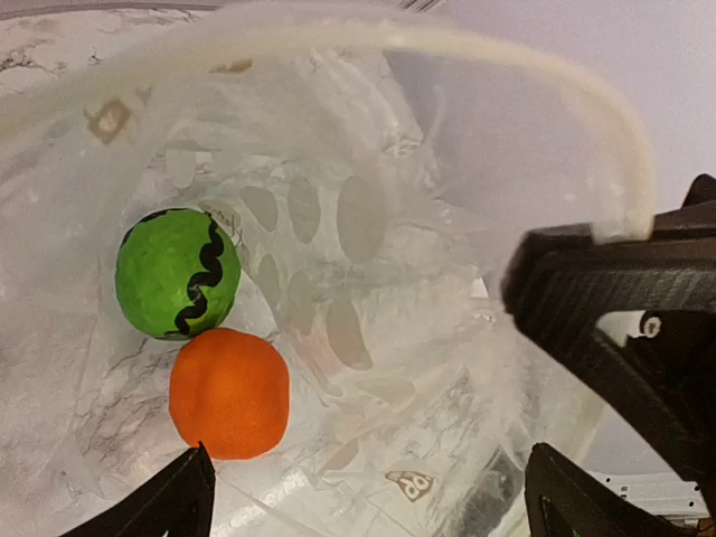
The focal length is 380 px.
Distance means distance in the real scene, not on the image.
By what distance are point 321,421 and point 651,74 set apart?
1.935ft

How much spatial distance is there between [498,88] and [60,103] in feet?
1.848

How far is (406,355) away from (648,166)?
418 millimetres

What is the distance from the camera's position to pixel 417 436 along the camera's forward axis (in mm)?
415

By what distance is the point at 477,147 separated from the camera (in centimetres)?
56.4

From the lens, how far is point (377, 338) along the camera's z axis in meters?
0.409

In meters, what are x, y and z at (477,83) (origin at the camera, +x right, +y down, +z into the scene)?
(0.177, -0.304, 0.526)

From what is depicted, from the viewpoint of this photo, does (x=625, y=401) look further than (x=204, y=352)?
No

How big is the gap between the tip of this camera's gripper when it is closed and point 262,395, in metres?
0.108

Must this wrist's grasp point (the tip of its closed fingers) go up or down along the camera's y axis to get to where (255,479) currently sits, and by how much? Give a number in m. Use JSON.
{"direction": "down", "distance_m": 0.119}

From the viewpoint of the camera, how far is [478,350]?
1.754 ft

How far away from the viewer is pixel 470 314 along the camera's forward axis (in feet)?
1.775

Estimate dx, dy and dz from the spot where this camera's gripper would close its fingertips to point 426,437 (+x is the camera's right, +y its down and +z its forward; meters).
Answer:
(0.074, 0.143, 0.332)

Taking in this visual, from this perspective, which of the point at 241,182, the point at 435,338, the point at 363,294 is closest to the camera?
the point at 241,182

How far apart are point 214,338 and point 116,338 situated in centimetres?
11.6

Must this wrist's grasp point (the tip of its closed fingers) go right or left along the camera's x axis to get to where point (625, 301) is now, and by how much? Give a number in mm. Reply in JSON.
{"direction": "right", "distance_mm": 44}

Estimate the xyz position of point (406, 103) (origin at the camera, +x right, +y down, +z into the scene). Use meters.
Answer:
(0.070, -0.289, 0.587)

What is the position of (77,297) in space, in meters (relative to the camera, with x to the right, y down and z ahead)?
(-0.212, 0.015, 0.223)

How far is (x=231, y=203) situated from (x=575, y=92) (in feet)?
1.556

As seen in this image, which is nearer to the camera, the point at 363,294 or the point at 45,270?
the point at 45,270

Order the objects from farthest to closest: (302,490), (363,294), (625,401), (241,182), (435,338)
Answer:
(435,338)
(363,294)
(241,182)
(302,490)
(625,401)

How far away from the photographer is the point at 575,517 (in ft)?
0.208

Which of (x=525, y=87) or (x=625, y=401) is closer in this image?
(x=625, y=401)

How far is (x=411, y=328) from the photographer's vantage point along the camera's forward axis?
45.0 centimetres

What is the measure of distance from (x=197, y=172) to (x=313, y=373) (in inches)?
8.48

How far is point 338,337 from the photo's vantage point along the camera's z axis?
376mm

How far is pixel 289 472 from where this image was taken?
0.302 m
